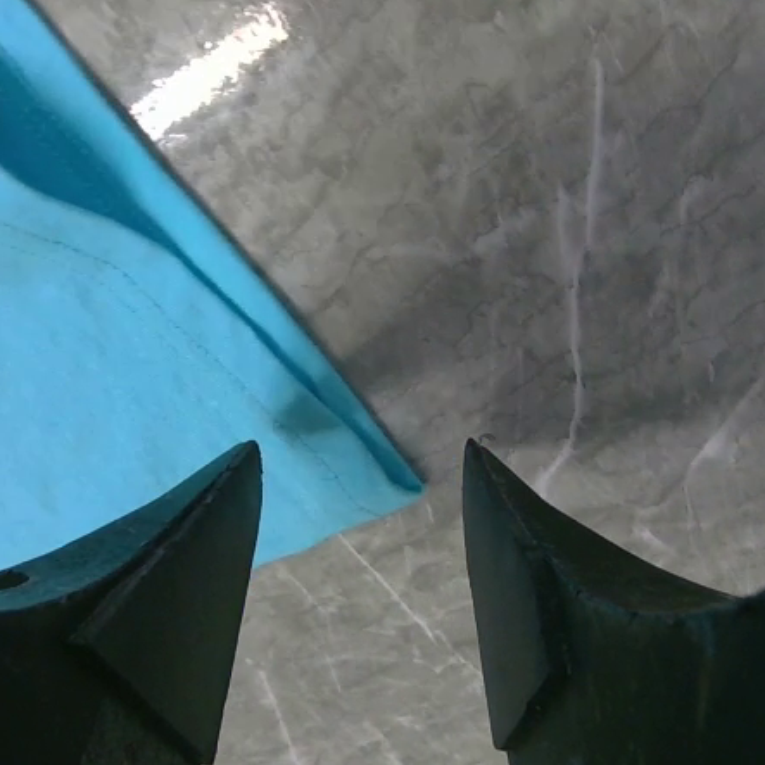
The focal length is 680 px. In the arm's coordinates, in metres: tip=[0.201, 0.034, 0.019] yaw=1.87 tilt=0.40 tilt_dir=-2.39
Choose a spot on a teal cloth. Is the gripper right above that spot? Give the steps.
Teal cloth: pixel (49, 337)
Going straight down, the gripper lands at: (370, 431)
Offset right in the image ≈ -0.077 m
Offset up in the image ≈ 0.019 m
Image right, in the arm's axes = (cos(yaw), sin(yaw)) = (cos(1.87), sin(1.87)) = (-0.295, 0.956)
Image up, in the arm's axes = (-sin(yaw), cos(yaw)) = (-0.956, -0.295)
Move = offset right × image right + offset up × image up = -0.077 × (-0.295, 0.956) + 0.019 × (-0.956, -0.295) = (0.005, -0.079) m
Goal = tip + move = (0.201, 0.034) + (0.005, -0.079) = (0.206, -0.045) m
Distance to move = √(0.005² + (-0.079)²) = 0.079 m
Lined up (within 0.02 m)? 0.079 ≥ 0.02, so no
